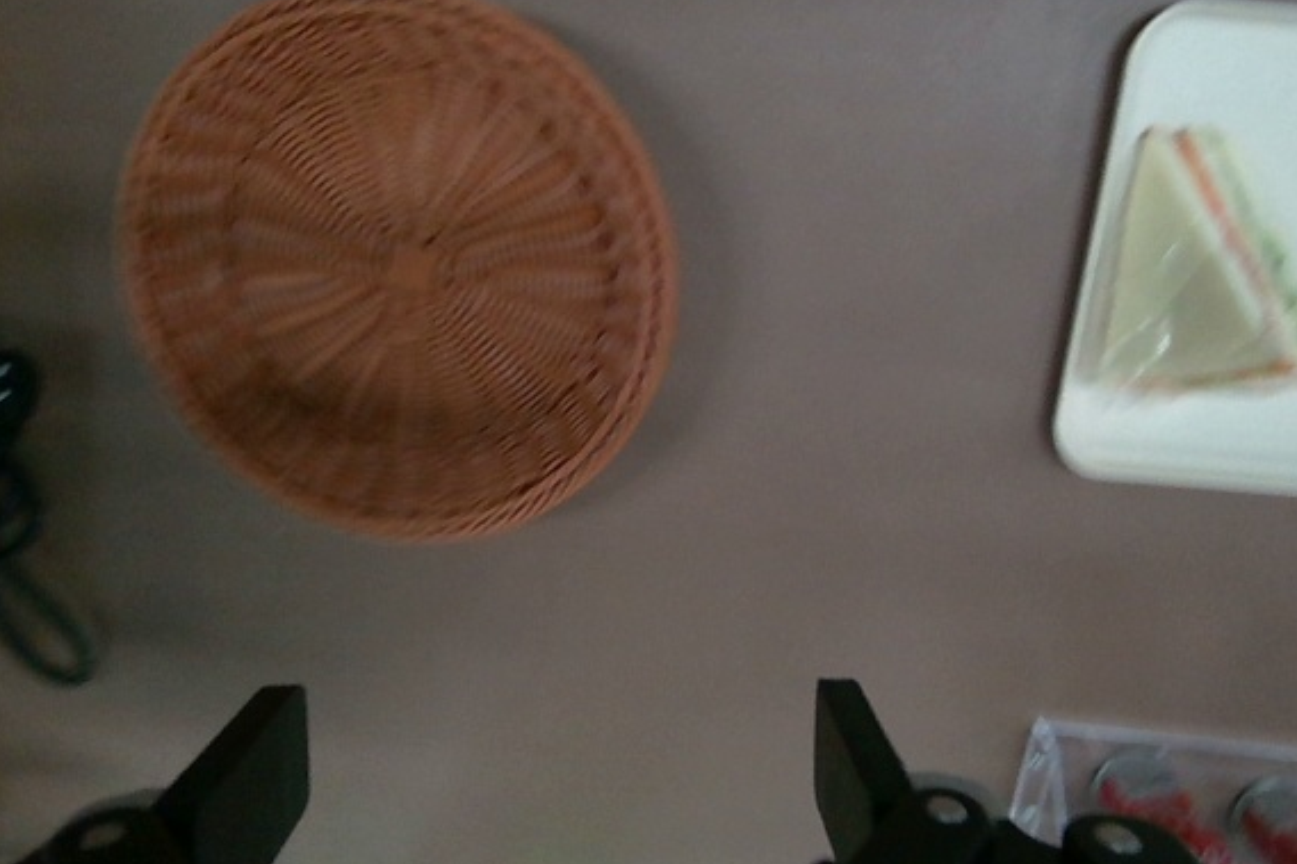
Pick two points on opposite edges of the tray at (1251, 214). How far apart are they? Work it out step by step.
True size ≈ 27.5 cm
Endpoints: (1227, 489), (1271, 3)
Apparent size = √((1271 − 1227)² + (489 − 3)²) = 488 px
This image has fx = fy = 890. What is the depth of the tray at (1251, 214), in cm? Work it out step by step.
Depth = focal length × true size / apparent size = 890 × 27.5 / 488 = 50.2 cm
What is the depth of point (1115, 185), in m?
0.492
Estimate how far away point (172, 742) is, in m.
0.586
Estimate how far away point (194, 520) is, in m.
0.552
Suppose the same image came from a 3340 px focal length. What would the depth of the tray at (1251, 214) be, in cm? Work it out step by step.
Depth = focal length × true size / apparent size = 3340 × 27.5 / 488 = 188.2 cm
